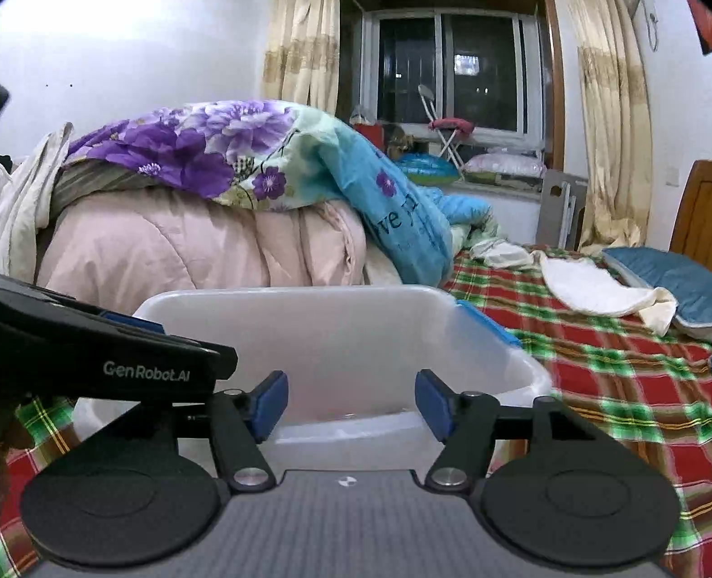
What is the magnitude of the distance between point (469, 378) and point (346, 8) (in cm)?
280.3

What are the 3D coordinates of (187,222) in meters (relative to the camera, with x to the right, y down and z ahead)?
(-0.188, -0.075, 0.339)

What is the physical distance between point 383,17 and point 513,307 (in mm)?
2730

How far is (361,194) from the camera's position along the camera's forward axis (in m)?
0.414

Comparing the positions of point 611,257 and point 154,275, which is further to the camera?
point 611,257

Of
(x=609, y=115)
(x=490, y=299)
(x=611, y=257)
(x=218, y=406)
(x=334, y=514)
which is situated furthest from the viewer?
(x=609, y=115)

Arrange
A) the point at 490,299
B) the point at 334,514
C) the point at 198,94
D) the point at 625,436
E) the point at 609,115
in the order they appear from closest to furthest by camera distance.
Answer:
1. the point at 334,514
2. the point at 625,436
3. the point at 490,299
4. the point at 609,115
5. the point at 198,94

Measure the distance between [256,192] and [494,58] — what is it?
2565 mm

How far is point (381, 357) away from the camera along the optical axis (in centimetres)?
32.7

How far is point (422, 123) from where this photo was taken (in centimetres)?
230.9

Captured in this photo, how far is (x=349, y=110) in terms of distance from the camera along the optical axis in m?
2.245

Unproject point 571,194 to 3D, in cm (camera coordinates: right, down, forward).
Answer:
(119.0, -53.1, 154.4)

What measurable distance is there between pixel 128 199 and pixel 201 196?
94mm

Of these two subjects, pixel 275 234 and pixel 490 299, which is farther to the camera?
pixel 490 299

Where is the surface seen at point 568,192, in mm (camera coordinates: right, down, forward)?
(1173, -542, 1552)

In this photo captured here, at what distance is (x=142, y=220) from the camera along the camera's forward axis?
1.035ft

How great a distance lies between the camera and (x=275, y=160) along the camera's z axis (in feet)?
1.178

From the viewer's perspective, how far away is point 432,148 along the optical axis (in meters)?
2.225

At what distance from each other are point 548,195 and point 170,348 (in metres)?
1.989

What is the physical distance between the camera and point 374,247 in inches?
17.46

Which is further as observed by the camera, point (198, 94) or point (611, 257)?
point (198, 94)

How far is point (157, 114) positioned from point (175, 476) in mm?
446

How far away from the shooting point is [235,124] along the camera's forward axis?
1.170ft
